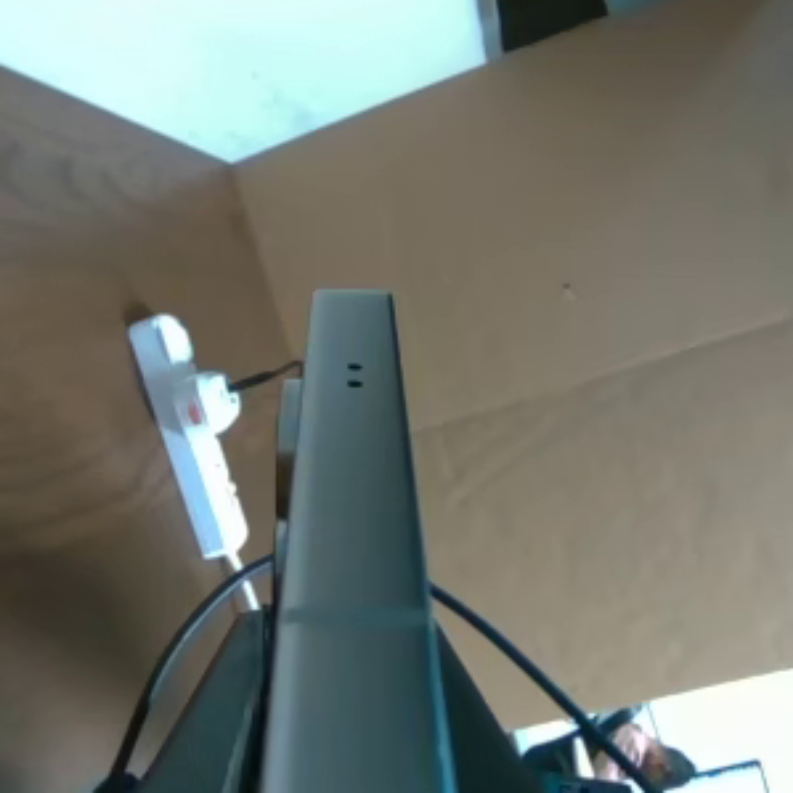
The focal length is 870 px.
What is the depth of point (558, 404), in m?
1.050
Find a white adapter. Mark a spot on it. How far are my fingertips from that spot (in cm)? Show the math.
Where the fingertips would meet: pixel (356, 658), depth ~ 9.5 cm
White adapter: pixel (194, 404), depth ~ 69.1 cm
Ahead = object depth - fingertip depth = 69.1 - 9.5 = 59.6 cm
Right of the fingertips ~ -13.5 cm
Down from the fingertips ~ 0.7 cm
Total distance = sqrt(ahead**2 + right**2 + down**2) = sqrt(59.6**2 + (-13.5)**2 + 0.7**2) = 61.1 cm
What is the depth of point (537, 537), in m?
1.059
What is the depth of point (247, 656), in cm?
8.4
